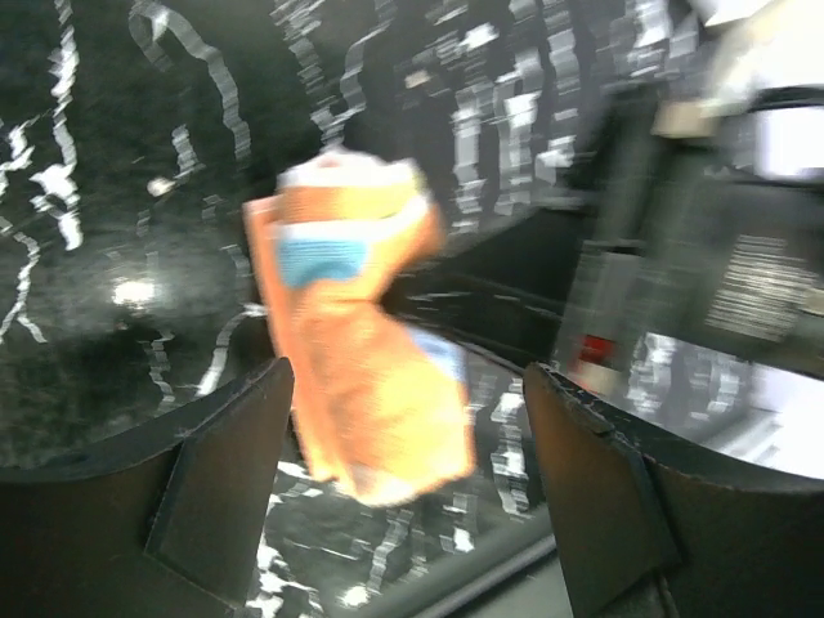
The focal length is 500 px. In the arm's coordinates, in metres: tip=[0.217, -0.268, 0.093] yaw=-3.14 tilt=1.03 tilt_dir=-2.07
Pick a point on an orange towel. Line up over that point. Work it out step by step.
Orange towel: at (381, 417)
Going straight down, the gripper lands at: (329, 363)
Offset right in the picture ≈ 0.017 m
Offset up in the picture ≈ -0.020 m
Picture right, in the arm's axes = (cos(yaw), sin(yaw)) = (cos(-3.14), sin(-3.14)) = (-1.000, -0.002)
Picture up, in the arm's axes = (-sin(yaw), cos(yaw)) = (0.002, -1.000)
Move = offset right · picture right + offset up · picture up = 0.017 · (-1.000, -0.002) + (-0.020) · (0.002, -1.000) = (-0.017, 0.020) m
New position = tip + move = (0.217, -0.268) + (-0.017, 0.020) = (0.200, -0.248) m
Length of the move = √((-0.017)² + 0.020²) = 0.026 m
Lined up before moving (within 0.02 m)? 0.026 ≥ 0.02, so no
